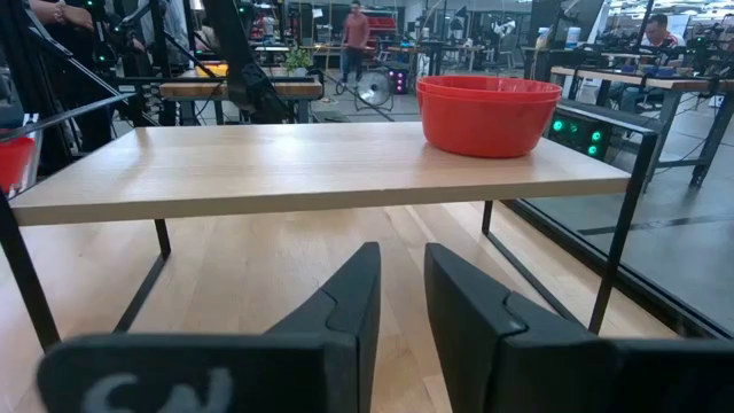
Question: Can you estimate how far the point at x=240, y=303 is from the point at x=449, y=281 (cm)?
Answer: 30.8 cm

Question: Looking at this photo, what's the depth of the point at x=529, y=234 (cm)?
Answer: 49.6 cm

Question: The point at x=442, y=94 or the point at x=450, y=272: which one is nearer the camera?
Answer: The point at x=450, y=272

